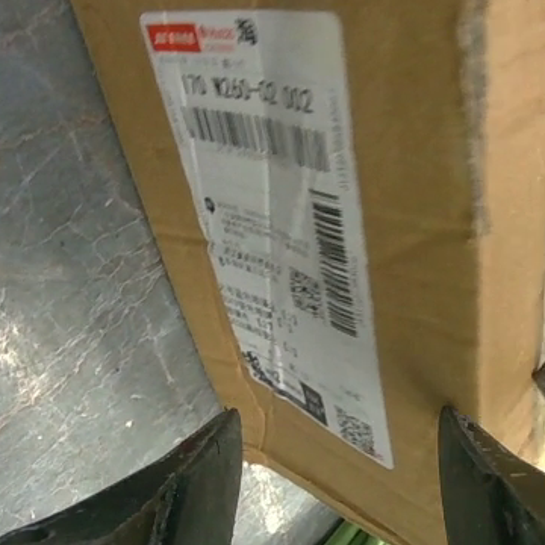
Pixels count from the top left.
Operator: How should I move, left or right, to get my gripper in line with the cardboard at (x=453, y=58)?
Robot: Right
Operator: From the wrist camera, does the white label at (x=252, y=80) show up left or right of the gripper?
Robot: Left
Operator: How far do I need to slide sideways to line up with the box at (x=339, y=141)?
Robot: Right: 1 mm
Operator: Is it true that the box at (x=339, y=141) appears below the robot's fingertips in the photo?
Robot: No
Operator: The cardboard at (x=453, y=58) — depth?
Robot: 98 mm
